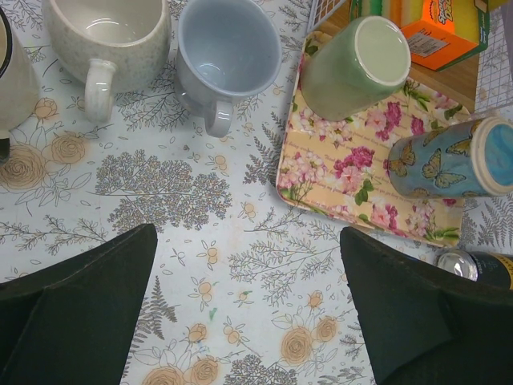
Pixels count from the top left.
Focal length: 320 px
Counting items across the picture from one side, which side, right or left, should you count from for the cream mug at pixel (18, 80) to be counted after the green mug at pixel (362, 66)?
(a) right
(b) left
Answer:
a
If I drag the cream mug at pixel (18, 80) straight away from the green mug at pixel (362, 66), which way does it move in the image, left or right?
(a) left
(b) right
Answer:
a
